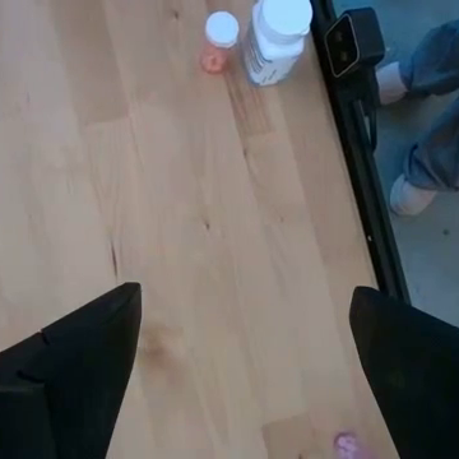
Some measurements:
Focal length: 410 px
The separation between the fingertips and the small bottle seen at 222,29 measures 29.3 cm.
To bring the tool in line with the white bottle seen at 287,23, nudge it right.
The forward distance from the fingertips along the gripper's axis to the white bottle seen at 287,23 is 26.1 cm.
